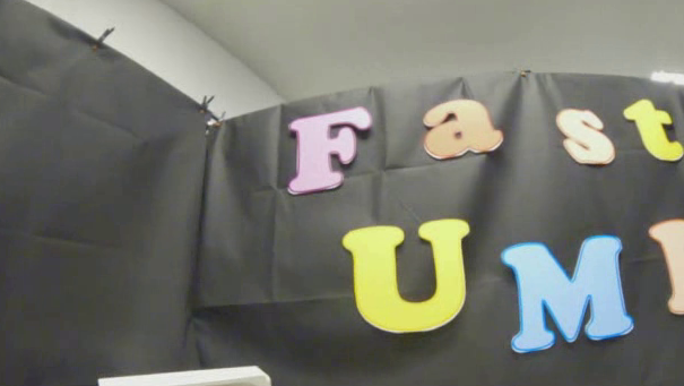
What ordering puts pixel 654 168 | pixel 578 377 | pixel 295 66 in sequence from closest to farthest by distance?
1. pixel 578 377
2. pixel 654 168
3. pixel 295 66

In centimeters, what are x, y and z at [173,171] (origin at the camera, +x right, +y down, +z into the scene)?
(-61.0, -11.6, 122.3)

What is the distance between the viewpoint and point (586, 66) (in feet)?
7.210

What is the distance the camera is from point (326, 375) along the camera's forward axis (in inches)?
33.88

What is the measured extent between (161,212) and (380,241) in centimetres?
73.1

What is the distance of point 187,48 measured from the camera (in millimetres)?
2273

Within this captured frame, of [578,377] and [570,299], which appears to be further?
[570,299]

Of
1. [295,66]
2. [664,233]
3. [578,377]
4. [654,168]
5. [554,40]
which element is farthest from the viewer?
[295,66]

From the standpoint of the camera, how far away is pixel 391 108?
1257 mm

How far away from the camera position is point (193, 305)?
1085 millimetres

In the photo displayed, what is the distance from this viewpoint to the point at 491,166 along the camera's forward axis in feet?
3.295

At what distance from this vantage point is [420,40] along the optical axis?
98.21 inches

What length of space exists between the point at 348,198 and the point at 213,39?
7.783 feet

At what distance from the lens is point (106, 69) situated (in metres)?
1.019

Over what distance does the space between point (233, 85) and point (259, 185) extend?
1.823m

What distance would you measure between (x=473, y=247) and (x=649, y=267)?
1.706ft

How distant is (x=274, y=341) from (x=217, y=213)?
1.831 ft

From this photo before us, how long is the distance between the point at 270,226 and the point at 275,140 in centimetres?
39.5

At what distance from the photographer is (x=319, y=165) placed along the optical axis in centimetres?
123.0

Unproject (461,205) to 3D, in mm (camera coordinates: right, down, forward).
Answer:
(336, 31, 982)

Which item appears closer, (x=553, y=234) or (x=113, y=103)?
(x=553, y=234)

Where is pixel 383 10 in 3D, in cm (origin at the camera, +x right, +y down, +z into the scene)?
(25.7, -151.3, 228.8)

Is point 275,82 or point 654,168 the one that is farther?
point 275,82
